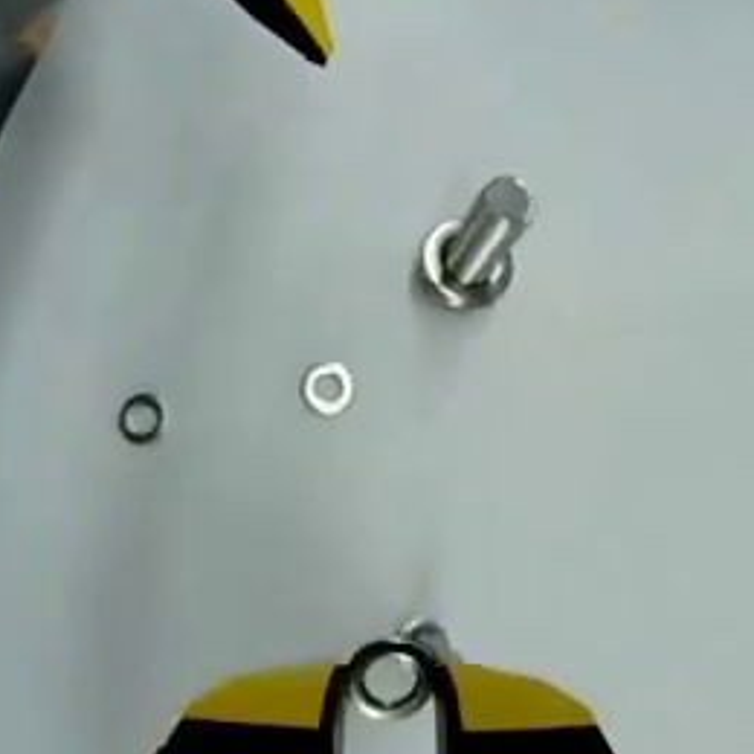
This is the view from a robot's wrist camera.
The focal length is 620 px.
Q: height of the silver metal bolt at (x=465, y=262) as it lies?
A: 6.6 cm
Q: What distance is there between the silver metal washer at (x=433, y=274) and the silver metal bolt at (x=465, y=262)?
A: 1.7 cm
